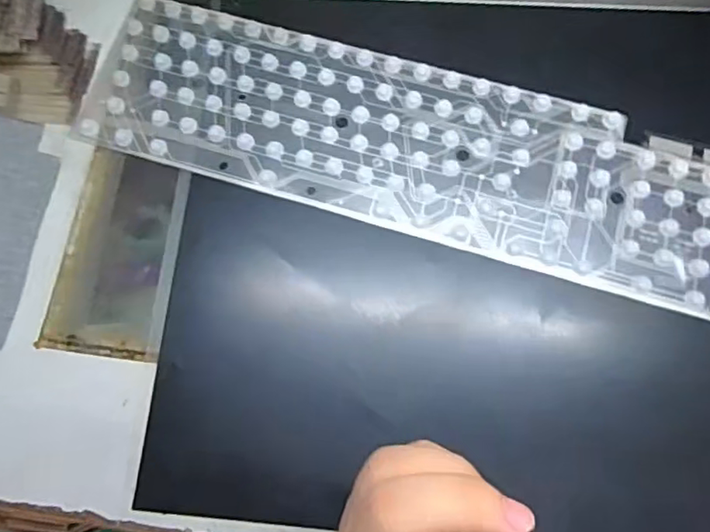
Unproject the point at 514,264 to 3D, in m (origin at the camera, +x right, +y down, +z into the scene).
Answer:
(0.090, -0.001, 0.330)

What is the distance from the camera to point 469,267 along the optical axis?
0.328m

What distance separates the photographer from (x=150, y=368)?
31.7cm

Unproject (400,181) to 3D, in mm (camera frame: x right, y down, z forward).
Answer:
(27, -51, 344)

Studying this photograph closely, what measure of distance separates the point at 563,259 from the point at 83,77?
32.1cm

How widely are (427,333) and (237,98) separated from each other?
0.615ft

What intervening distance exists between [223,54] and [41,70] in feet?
0.387

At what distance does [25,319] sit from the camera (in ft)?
1.071

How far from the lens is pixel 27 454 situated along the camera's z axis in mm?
309

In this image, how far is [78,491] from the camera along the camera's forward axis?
301mm

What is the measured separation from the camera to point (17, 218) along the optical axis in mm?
342

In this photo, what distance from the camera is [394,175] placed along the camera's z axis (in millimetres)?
344

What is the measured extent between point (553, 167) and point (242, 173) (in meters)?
0.186

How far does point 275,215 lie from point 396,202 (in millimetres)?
72

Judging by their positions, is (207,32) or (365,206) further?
(207,32)

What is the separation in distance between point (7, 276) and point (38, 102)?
11.4 cm

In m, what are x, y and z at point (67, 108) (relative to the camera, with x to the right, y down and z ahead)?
(-0.184, -0.101, 0.363)

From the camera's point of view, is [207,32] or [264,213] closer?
[264,213]

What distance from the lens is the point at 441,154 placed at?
1.144 ft

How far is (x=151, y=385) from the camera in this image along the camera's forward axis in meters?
0.315

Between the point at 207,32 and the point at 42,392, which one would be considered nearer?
the point at 42,392
